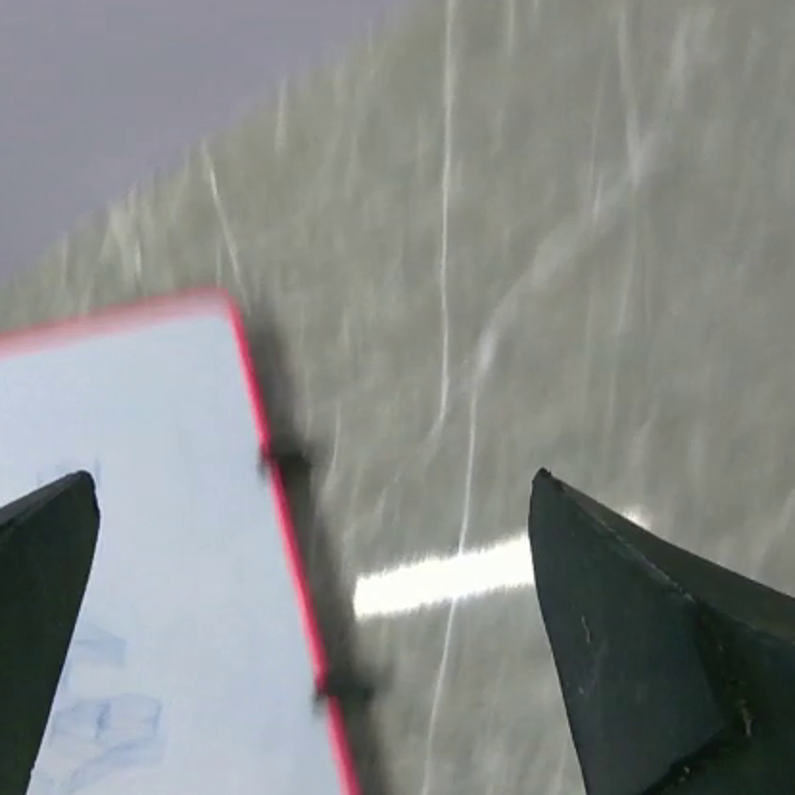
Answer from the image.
What's the sideways correction so the jaws line up with the whiteboard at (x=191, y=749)?
left: 7.8 cm
How far should the end effector advance along its axis to be level with the whiteboard?
4.0 cm
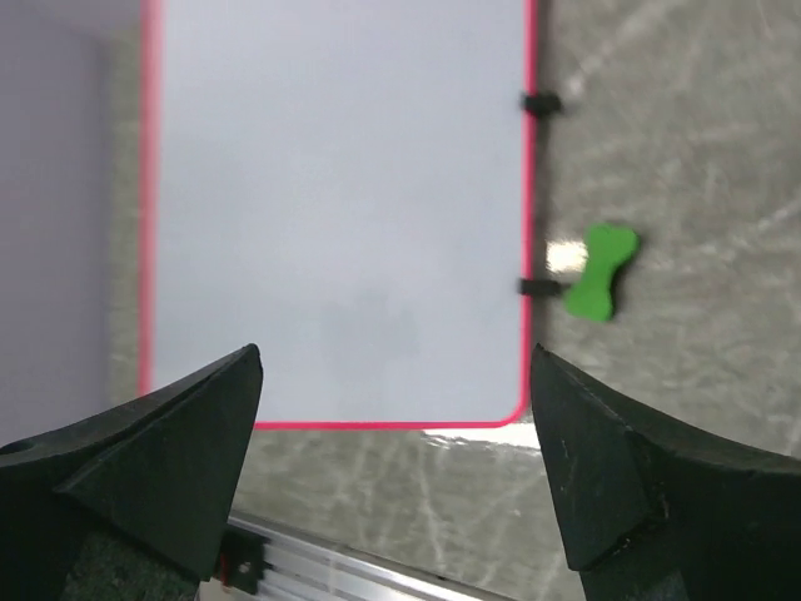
What's the sideways correction so the jaws line up with the green eraser?
right: 15.5 cm
How far should the end effector advance along its axis to be level with the whiteboard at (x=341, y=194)?
26.6 cm
